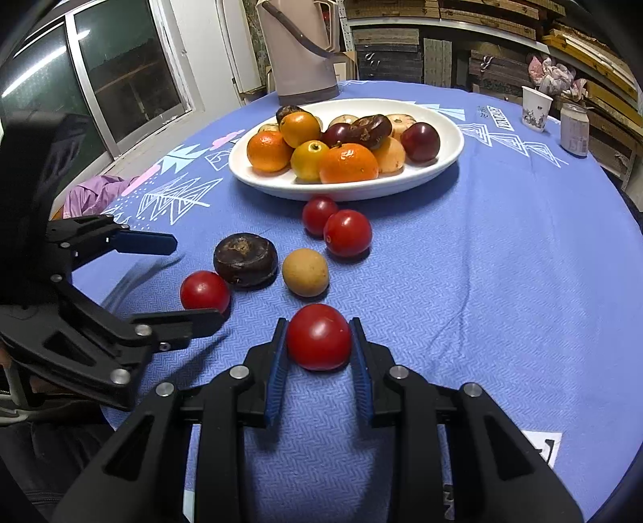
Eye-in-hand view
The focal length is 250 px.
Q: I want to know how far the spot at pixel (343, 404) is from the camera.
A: 0.103 meters
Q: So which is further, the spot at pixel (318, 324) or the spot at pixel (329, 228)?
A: The spot at pixel (329, 228)
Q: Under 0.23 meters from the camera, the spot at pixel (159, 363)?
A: Yes
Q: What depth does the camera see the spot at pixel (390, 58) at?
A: 0.984 meters
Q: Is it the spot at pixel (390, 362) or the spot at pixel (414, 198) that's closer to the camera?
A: The spot at pixel (390, 362)
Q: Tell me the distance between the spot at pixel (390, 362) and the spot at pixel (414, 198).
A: 0.153 meters
